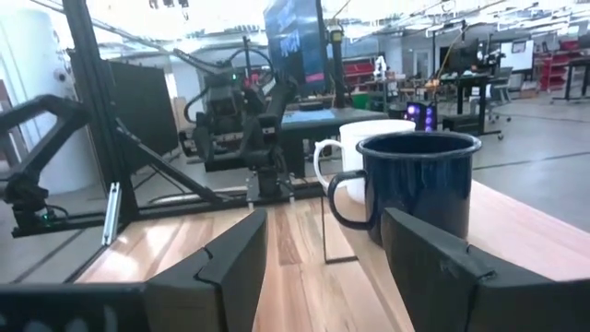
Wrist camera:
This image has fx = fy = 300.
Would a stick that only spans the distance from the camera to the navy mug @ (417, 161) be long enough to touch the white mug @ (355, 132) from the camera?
No

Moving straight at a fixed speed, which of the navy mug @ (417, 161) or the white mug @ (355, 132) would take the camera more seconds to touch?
The white mug

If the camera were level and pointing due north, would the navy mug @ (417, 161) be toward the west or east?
East

